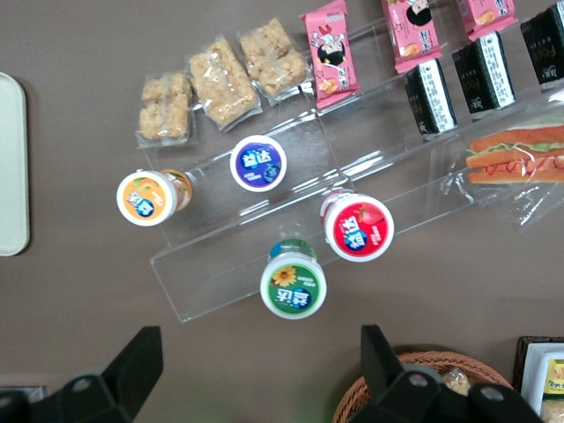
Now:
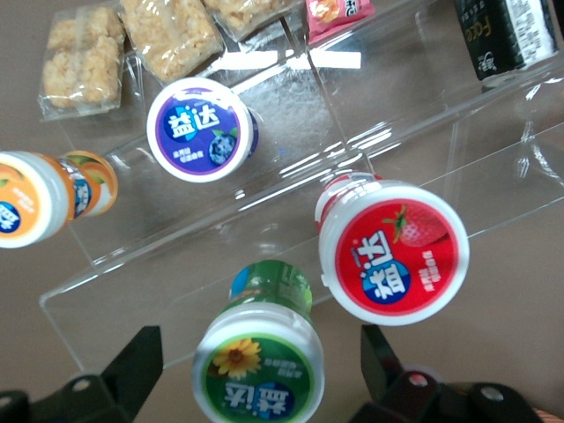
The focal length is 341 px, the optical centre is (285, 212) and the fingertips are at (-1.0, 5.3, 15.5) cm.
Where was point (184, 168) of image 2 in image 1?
[250, 184]
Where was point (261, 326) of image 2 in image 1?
[297, 260]
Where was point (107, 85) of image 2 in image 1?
[182, 126]
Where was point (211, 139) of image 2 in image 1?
[266, 168]
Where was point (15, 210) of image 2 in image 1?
[151, 204]
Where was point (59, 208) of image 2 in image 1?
[174, 204]
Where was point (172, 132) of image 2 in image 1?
[244, 164]
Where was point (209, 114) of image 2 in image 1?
[265, 155]
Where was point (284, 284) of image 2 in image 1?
[303, 248]
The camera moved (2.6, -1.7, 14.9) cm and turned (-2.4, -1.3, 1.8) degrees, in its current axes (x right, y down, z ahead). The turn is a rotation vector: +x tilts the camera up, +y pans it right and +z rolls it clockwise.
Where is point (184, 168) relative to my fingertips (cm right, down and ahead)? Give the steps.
Same point in image 1: (250, 184)
Lens distortion: small
With the camera's turn undone = (250, 184) rotated by (2.4, 1.3, -1.8) degrees = (257, 171)
Shift in x = 257 - 184 = 73 px
Pixels from centre = 257 - 285 = -28 px
Depth = (focal length * move right - pixels from centre * move ahead) / shift = (341 * 2.6 - (-28) * 14.9) / 73 = (886.6 - (-417.2)) / 73 = 1303.8 / 73 = 17.9 cm
Right of the camera = (x - centre x) * depth / focal length = (184 - 285) * 17.9 / 341 = -5.3 cm
Down from the camera = (y - centre y) * depth / focal length = (168 - 212) * 17.9 / 341 = -2.3 cm
Offset = (right, down, depth) - fingertips = (-5.3, -2.3, 17.9) - (-1.0, 5.3, 15.5) = (-4.3, -7.6, 2.4) cm
Between the fingers? no
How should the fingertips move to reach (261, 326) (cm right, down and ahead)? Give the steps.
Same point in image 1: (297, 260)
Lens distortion: small
With the camera's turn undone = (297, 260) rotated by (2.4, 1.3, -1.8) degrees = (306, 245)
Shift in y = 245 - 326 = -81 px
Pixels from centre = 245 - 212 = 33 px
Depth = (focal length * move down - pixels from centre * move ahead) / shift = (341 * (-1.7) - 33 * 14.9) / (-81) = (-579.7 - 491.7) / (-81) = -1071.4 / (-81) = 13.2 cm
Right of the camera = (x - centre x) * depth / focal length = (261 - 285) * 13.2 / 341 = -0.9 cm
Down from the camera = (y - centre y) * depth / focal length = (326 - 212) * 13.2 / 341 = 4.4 cm
Offset = (right, down, depth) - fingertips = (-0.9, 4.4, 13.2) - (-1.0, 5.3, 15.5) = (0.1, -0.9, -2.3) cm
Between the fingers? maybe
